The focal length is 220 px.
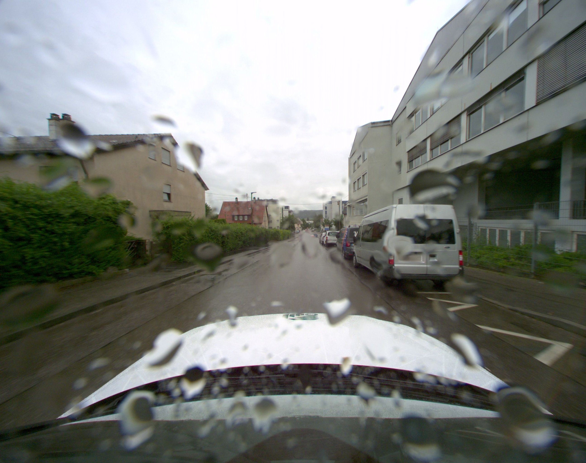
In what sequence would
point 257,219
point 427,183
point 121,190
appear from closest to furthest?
1. point 121,190
2. point 427,183
3. point 257,219

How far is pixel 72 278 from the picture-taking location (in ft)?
19.9

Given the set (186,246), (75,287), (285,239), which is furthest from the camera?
(285,239)

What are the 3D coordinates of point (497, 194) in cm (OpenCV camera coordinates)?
(1535, -270, 1684)

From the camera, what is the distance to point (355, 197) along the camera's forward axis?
37.4m

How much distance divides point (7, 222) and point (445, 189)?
26490 millimetres

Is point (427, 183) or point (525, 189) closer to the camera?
point (525, 189)

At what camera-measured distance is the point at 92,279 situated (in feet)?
21.6

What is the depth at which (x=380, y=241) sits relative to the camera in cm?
597

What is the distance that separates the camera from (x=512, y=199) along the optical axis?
16.6 meters

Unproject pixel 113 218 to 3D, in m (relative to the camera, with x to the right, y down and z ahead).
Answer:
(-6.06, -0.39, 7.23)

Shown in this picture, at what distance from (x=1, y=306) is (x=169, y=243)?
20.8ft

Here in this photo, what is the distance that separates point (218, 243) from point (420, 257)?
12.8 m

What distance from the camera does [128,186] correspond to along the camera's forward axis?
42.0ft

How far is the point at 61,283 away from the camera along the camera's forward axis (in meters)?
5.74

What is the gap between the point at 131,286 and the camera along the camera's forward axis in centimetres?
616

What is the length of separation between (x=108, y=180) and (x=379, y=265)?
13.8 m

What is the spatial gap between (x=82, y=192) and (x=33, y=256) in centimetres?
214

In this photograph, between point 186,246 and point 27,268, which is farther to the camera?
point 186,246

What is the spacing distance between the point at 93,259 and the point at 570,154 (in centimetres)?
1884

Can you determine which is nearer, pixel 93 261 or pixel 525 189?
pixel 93 261

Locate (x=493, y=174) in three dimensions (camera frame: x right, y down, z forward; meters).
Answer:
(15.12, -4.25, 16.85)

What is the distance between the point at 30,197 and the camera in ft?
16.1
